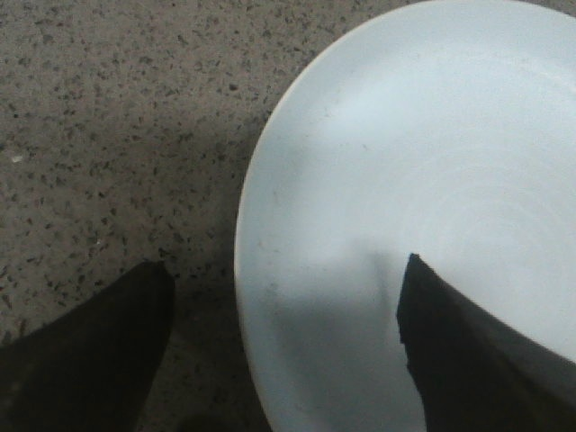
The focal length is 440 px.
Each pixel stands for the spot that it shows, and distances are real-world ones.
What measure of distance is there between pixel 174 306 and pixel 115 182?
0.152 feet

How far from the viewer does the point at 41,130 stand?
14.2 centimetres

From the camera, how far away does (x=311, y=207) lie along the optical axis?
14.2 centimetres

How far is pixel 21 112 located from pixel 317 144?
95mm

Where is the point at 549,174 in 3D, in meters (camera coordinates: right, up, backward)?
(0.097, 0.008, -0.165)

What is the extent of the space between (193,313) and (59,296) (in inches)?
1.52

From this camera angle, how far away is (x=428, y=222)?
0.499 feet

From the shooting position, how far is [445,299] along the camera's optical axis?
94 millimetres

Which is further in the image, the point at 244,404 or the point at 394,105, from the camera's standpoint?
the point at 394,105

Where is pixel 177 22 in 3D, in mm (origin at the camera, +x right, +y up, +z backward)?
(-40, 63, -162)

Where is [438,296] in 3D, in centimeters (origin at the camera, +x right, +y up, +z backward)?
(3.2, -2.2, -9.6)

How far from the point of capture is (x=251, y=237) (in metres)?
0.127

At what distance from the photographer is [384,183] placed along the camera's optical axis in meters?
0.153

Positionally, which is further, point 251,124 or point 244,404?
point 251,124

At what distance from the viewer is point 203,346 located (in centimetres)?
13.1

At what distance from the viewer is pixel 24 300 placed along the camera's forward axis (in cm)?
12.7

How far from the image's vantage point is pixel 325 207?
0.145 m

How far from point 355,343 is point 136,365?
68 millimetres

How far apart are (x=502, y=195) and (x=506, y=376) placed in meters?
0.102

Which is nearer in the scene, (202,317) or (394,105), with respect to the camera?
(202,317)
